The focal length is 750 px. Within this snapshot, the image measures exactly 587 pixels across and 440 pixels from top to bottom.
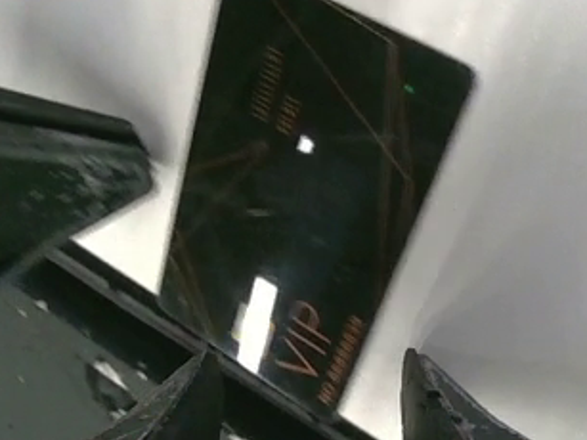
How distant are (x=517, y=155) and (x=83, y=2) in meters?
0.100

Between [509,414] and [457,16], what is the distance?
7.4 cm

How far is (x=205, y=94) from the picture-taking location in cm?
15.6

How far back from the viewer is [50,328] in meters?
0.211

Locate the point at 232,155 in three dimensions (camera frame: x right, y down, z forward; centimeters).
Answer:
(-1.2, -1.3, 15.8)

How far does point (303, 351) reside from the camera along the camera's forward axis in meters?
0.164

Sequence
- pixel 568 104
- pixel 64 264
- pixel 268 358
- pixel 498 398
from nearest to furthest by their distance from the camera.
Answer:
1. pixel 568 104
2. pixel 498 398
3. pixel 268 358
4. pixel 64 264

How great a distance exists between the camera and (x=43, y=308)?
0.210 metres

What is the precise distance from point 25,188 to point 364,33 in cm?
7.1

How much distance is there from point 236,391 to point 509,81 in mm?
103

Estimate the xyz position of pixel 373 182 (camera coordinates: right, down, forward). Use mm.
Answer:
(15, -7, 141)

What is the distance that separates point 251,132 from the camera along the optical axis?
153mm

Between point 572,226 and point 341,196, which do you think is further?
point 341,196

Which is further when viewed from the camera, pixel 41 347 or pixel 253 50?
pixel 41 347

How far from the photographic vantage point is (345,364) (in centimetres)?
15.8

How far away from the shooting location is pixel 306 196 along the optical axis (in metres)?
0.150

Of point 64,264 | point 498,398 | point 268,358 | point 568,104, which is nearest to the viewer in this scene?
point 568,104

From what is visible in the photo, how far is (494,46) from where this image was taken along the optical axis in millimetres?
120

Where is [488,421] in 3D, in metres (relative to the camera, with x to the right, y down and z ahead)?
(0.028, 0.028, 0.103)

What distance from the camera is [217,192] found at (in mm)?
163

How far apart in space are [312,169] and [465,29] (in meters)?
0.041

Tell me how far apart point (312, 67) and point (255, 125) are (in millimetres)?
18

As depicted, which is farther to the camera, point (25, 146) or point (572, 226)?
point (25, 146)
